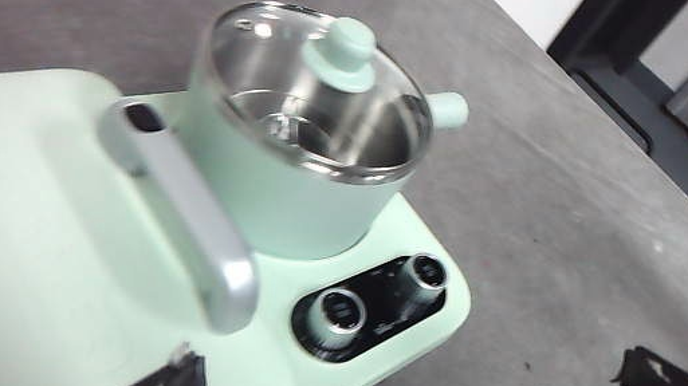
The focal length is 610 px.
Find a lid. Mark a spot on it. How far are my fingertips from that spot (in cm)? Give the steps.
Where the fingertips would meet: at (419, 369), depth ≈ 12.3 cm
Lid: at (305, 81), depth ≈ 38.7 cm
Ahead = object depth − fingertip depth = 38.7 − 12.3 = 26.4 cm
Right of the fingertips ≈ -7.1 cm
Down from the fingertips ≈ -12.0 cm
Total distance = √(ahead² + right² + down²) = √(26.4² + (-7.1)² + (-12.0)²) = 29.9 cm
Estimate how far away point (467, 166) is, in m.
0.68
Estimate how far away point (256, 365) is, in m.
0.31
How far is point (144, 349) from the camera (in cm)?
28.9
